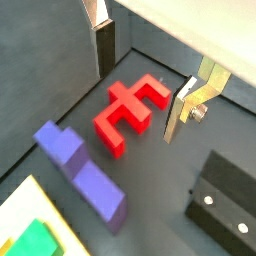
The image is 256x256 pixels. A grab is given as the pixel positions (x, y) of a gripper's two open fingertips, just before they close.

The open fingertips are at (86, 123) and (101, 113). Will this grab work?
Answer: No

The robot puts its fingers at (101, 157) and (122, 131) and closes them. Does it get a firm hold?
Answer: Yes

